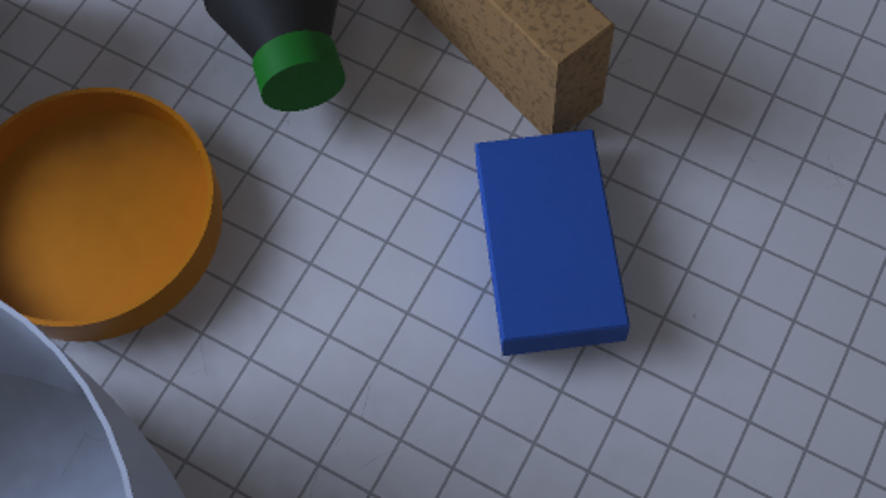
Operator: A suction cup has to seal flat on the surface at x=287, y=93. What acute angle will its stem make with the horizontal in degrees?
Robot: 0 degrees
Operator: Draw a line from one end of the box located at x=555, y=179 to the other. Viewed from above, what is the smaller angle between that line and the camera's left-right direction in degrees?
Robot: 84 degrees
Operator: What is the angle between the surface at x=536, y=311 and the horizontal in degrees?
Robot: 0 degrees
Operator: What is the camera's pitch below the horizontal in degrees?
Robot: 67 degrees
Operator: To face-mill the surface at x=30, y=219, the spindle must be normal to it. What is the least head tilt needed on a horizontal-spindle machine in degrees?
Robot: 90 degrees
